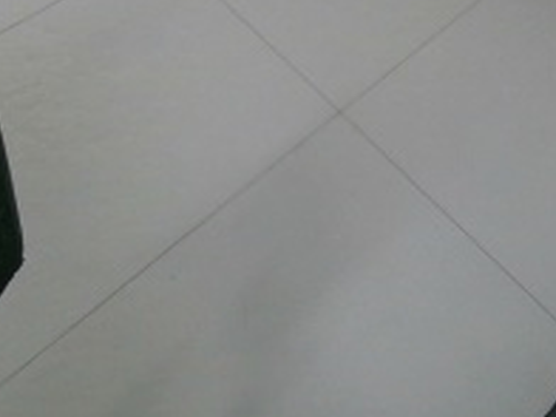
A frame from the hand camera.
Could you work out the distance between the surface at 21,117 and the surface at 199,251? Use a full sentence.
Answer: The straight-line distance between the surface at 21,117 and the surface at 199,251 is 7.0 centimetres.
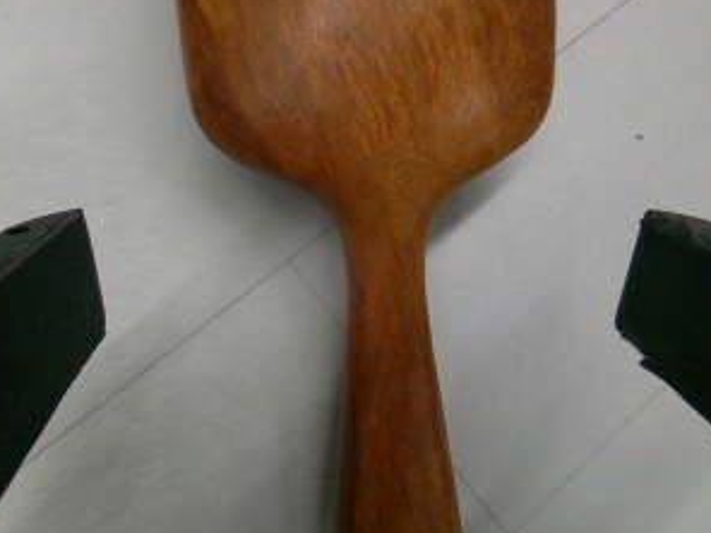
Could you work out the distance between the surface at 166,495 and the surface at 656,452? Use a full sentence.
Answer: The straight-line distance between the surface at 166,495 and the surface at 656,452 is 13.3 centimetres.
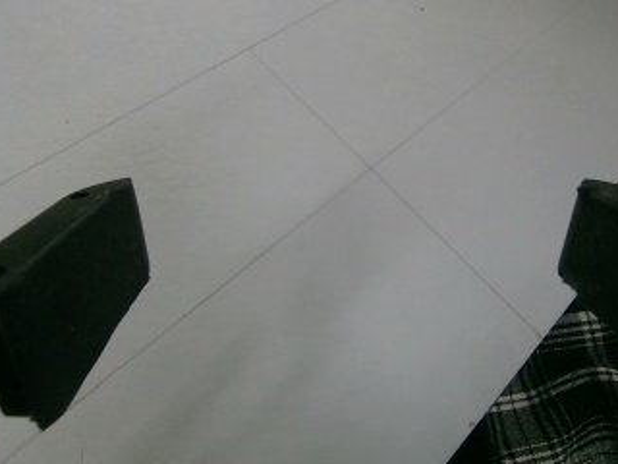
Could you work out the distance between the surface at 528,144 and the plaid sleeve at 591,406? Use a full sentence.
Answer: The straight-line distance between the surface at 528,144 and the plaid sleeve at 591,406 is 14.4 centimetres.
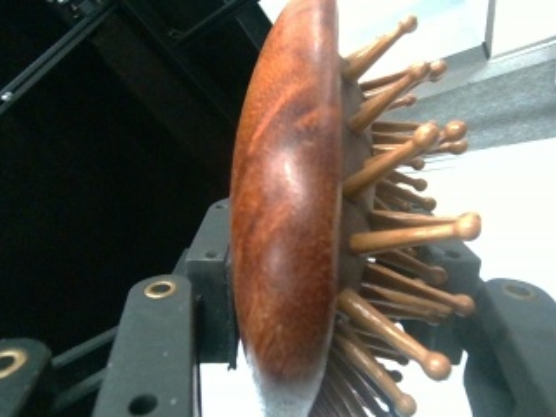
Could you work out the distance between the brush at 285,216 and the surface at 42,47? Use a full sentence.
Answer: The straight-line distance between the brush at 285,216 and the surface at 42,47 is 134.9 centimetres.
